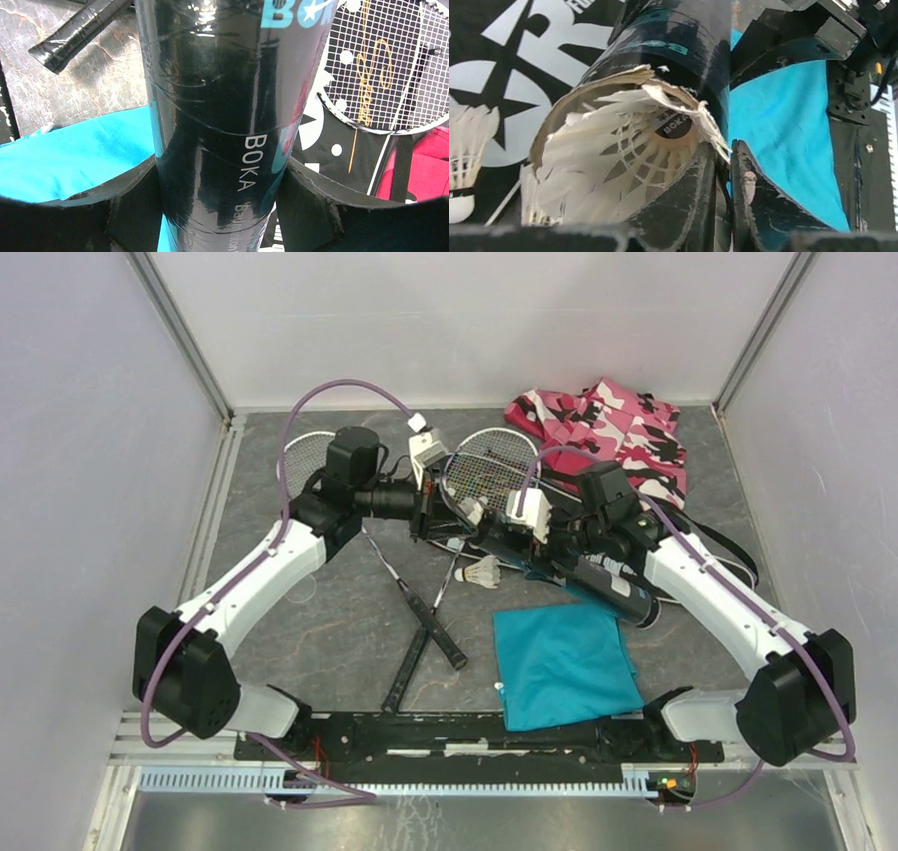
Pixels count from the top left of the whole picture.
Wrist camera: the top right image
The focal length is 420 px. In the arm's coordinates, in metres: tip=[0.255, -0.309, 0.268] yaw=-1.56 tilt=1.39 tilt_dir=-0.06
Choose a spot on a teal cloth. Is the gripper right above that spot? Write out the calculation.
Teal cloth: pixel (785, 125)
Spot straight below the gripper: (620, 250)
Gap right in the picture ≈ 0.164 m
Gap up in the picture ≈ 0.139 m
Picture right, in the arm's axes = (cos(yaw), sin(yaw)) = (cos(-1.56), sin(-1.56)) = (0.011, -1.000)
Picture up, in the arm's axes = (-sin(yaw), cos(yaw)) = (1.000, 0.011)
Move = gap right × picture right + gap up × picture up = 0.164 × (0.011, -1.000) + 0.139 × (1.000, 0.011) = (0.141, -0.162) m
New position = tip + move = (0.255, -0.309) + (0.141, -0.162) = (0.396, -0.471) m
Length of the move = √(0.141² + (-0.162)²) = 0.215 m
Lined up (within 0.02 m)? 0.215 ≥ 0.02, so no
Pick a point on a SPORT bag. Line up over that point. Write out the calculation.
SPORT bag: pixel (504, 18)
Spot straight below the gripper: (620, 250)
Gap right in the picture ≈ -0.134 m
Gap up in the picture ≈ 0.200 m
Picture right, in the arm's axes = (cos(yaw), sin(yaw)) = (cos(-1.56), sin(-1.56)) = (0.011, -1.000)
Picture up, in the arm's axes = (-sin(yaw), cos(yaw)) = (1.000, 0.011)
Move = gap right × picture right + gap up × picture up = -0.134 × (0.011, -1.000) + 0.200 × (1.000, 0.011) = (0.199, 0.136) m
New position = tip + move = (0.255, -0.309) + (0.199, 0.136) = (0.454, -0.173) m
Length of the move = √(0.199² + 0.136²) = 0.241 m
Lined up before the move (within 0.02 m)? 0.241 ≥ 0.02, so no
